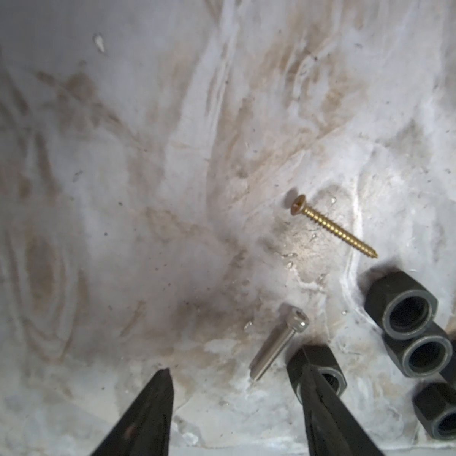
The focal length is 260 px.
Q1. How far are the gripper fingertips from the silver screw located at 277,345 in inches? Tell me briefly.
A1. That's about 1 inch.

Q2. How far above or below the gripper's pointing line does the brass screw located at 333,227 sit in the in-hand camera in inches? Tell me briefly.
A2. Go 2 inches up.

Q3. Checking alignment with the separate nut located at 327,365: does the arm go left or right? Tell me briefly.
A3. Right, that's it.

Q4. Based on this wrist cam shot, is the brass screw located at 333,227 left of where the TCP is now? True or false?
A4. false

